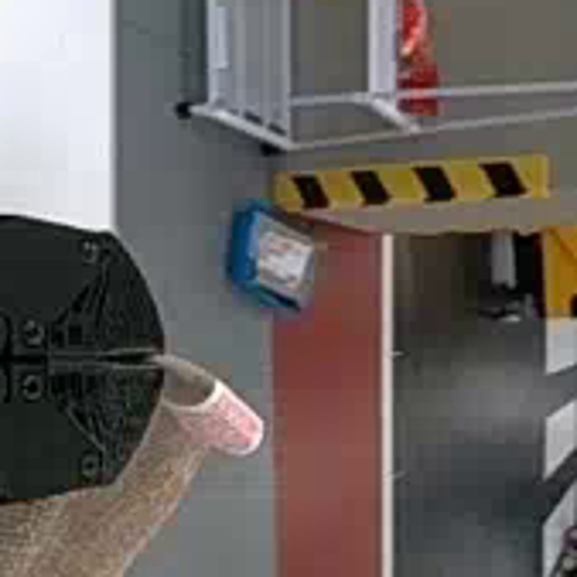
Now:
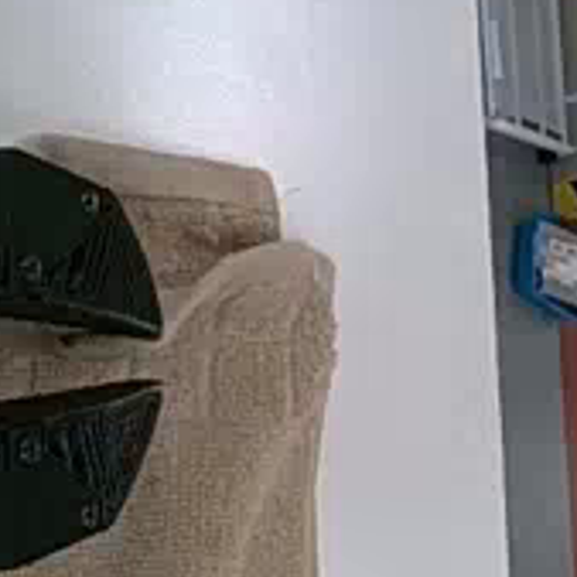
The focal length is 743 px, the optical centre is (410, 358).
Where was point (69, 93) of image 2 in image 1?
out of view
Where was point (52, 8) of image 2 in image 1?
out of view
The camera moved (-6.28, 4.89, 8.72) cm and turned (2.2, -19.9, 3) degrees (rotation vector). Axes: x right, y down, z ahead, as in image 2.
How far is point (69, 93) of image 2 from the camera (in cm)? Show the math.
In image 1: out of view, so can't triangulate
Depth by eye ≈ 24.0 cm
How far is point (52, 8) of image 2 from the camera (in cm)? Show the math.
In image 1: out of view, so can't triangulate
Depth by eye ≈ 23.6 cm
